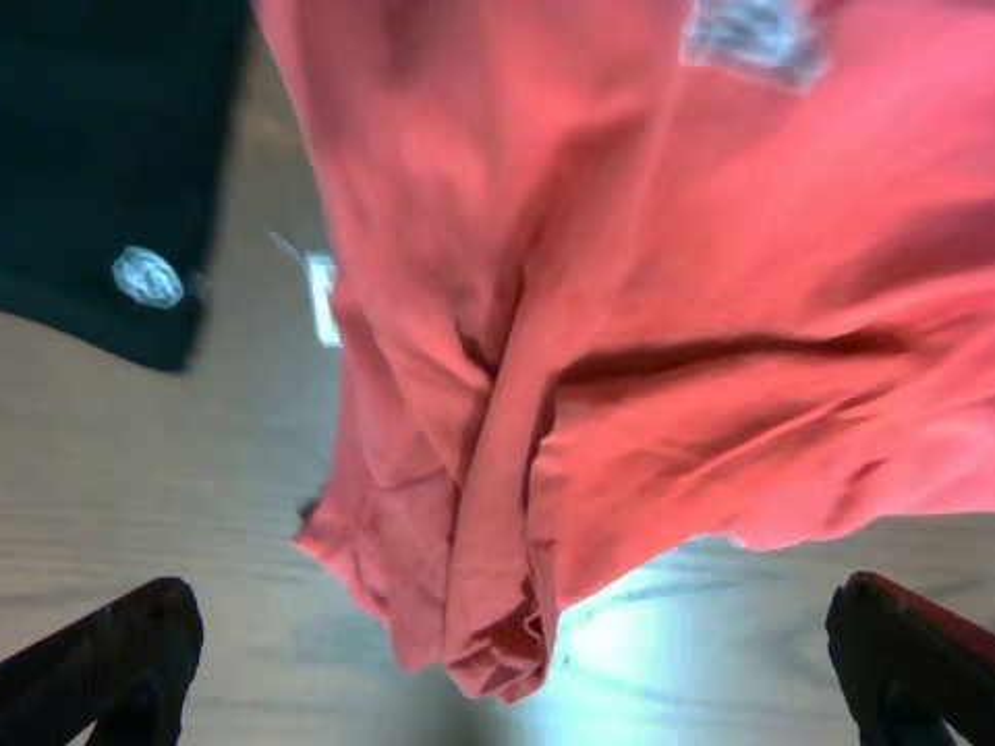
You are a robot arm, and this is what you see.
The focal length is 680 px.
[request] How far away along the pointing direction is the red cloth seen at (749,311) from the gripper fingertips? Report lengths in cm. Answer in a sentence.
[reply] Depth-wise, along the approach, the red cloth lies in front of the fingers by 14.2 centimetres.
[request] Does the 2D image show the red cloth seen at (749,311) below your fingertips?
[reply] No.
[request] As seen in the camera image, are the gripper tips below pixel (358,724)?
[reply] No.
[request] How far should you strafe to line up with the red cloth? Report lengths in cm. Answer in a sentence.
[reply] With respect to the gripper tips, the lateral displacement of the red cloth is 7.8 centimetres right.
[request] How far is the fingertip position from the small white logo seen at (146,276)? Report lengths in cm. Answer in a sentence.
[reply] Measured at the fingertips, my distance to the small white logo seen at (146,276) is 20.2 centimetres.
